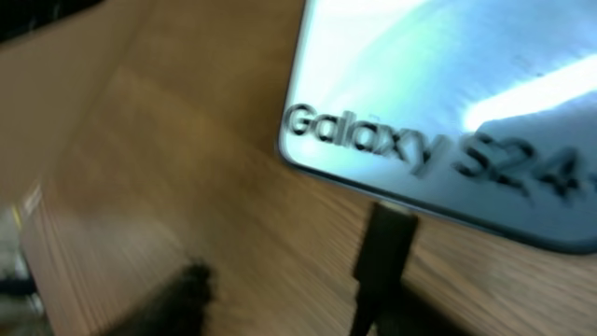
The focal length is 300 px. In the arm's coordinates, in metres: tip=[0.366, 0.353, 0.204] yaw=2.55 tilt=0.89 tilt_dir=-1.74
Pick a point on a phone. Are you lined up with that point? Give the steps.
Phone: pixel (440, 116)
Spot straight below the gripper: (401, 279)
Error right in the picture: about 0.047 m
Error up in the picture: about 0.032 m
Picture right, in the arm's axes = (cos(yaw), sin(yaw)) = (cos(2.55), sin(2.55)) = (-0.830, 0.558)
Picture up, in the arm's axes = (-sin(yaw), cos(yaw)) = (-0.558, -0.830)
Move = error right * picture right + error up * picture up = 0.047 * (-0.830, 0.558) + 0.032 * (-0.558, -0.830) = (-0.057, 0.000) m
New position = tip + move = (0.366, 0.353) + (-0.057, 0.000) = (0.309, 0.353) m
Length of the move = sqrt((-0.057)^2 + 0.000^2) = 0.057 m
Lined up (within 0.02 m)? 0.057 >= 0.02, so no
